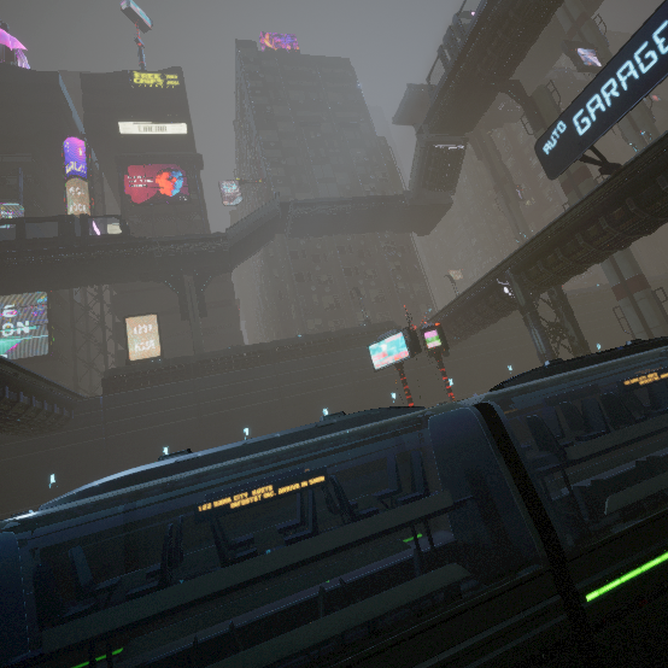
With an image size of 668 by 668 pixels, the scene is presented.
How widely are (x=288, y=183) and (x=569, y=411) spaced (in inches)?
1819

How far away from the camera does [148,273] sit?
34.8 metres

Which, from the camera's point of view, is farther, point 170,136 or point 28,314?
point 170,136

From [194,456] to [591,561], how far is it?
21.9 ft

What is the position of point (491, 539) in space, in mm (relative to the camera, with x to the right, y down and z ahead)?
(2944, 3819, 7203)

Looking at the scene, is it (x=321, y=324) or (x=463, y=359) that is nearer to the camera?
(x=463, y=359)

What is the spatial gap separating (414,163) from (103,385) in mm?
34024

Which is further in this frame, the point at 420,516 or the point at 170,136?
the point at 170,136

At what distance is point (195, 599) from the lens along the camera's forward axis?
546 centimetres

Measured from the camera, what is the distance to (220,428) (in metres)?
28.8

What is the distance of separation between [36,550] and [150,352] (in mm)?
29944

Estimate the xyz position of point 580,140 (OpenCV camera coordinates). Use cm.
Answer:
(976, -766, 1461)

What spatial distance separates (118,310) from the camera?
40.1 m

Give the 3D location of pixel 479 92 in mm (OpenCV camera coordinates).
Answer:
(12301, -20459, 31446)

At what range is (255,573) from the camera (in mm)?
5377

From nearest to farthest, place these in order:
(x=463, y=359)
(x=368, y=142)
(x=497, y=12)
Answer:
(x=497, y=12) → (x=463, y=359) → (x=368, y=142)

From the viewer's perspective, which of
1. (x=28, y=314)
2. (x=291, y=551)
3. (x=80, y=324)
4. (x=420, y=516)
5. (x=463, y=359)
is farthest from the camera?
(x=80, y=324)

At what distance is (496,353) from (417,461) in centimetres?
3237

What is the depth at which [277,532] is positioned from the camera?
6.99 m

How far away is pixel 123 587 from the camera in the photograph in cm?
679

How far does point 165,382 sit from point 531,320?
25365 millimetres

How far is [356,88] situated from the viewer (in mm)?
59286

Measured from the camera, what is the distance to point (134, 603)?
5002 mm
